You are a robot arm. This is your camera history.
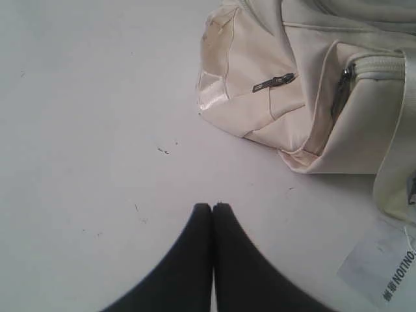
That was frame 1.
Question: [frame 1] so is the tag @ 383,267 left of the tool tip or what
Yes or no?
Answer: No.

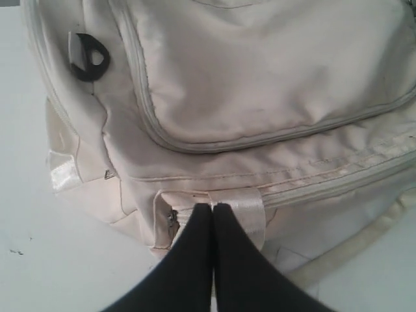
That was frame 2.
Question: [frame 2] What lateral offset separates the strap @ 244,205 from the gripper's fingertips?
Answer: Looks like 2.4 centimeters to the right.

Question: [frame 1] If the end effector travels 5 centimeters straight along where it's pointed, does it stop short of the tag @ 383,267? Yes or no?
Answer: Yes.

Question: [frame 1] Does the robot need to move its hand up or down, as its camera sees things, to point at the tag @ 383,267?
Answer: Nudge it down.

